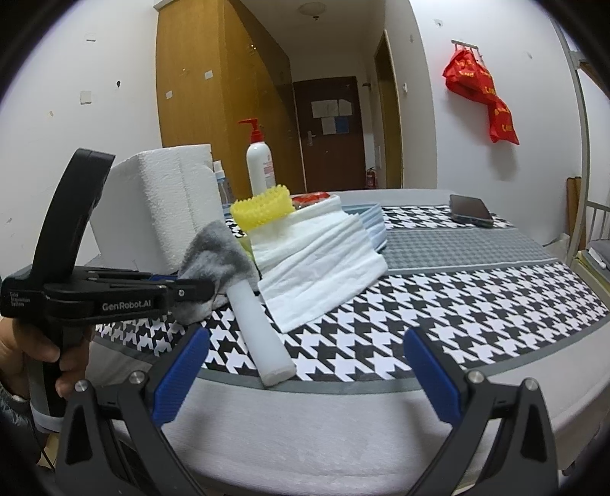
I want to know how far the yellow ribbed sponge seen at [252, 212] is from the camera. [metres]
0.232 metres, roughly.
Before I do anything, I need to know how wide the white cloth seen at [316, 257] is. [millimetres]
It's about 114 millimetres across.
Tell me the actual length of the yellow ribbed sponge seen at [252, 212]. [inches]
Around 2.5 inches long.
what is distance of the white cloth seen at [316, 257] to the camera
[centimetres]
Its depth is about 21.0 centimetres.
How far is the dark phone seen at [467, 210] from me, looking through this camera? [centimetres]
It's about 33.0 centimetres away.
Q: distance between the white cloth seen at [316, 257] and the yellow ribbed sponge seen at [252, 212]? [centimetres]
Just about 8.1 centimetres.
